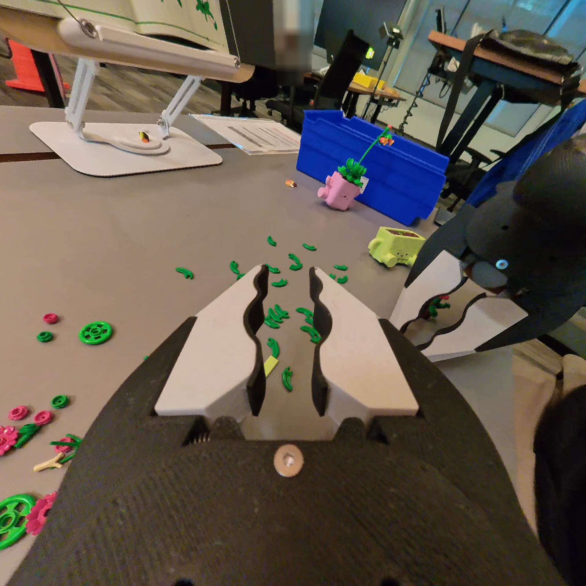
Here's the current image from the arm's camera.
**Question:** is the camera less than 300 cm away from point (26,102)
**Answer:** yes

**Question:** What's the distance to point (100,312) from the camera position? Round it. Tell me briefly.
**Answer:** The range from the camera to point (100,312) is 19 cm.

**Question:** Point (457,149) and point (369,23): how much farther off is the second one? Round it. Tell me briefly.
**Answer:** Point (369,23) sits deeper in the scene than point (457,149), by 247 cm.

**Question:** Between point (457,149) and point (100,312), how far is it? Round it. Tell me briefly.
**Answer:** Measured point to point, point (100,312) and point (457,149) are 269 cm apart.

